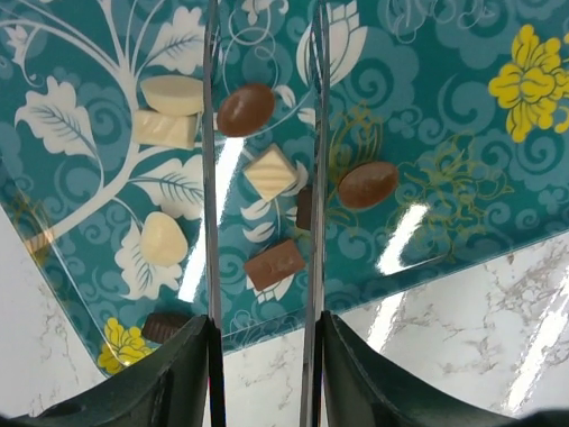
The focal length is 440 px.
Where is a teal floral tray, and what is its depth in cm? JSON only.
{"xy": [493, 98], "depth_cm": 25.6}
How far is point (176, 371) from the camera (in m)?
0.097
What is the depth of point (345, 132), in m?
0.266
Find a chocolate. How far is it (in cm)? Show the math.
Position in the image: (246, 111)
Opposite edges: (218, 129), (272, 93)
Size in pixels = √((272 - 218)² + (129 - 93)²) = 65 px
Actual size ≈ 3.7 cm
Depth = focal length · actual size / size in pixels = 440 · 3.7 / 65 = 25.0 cm
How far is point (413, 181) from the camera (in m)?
0.273
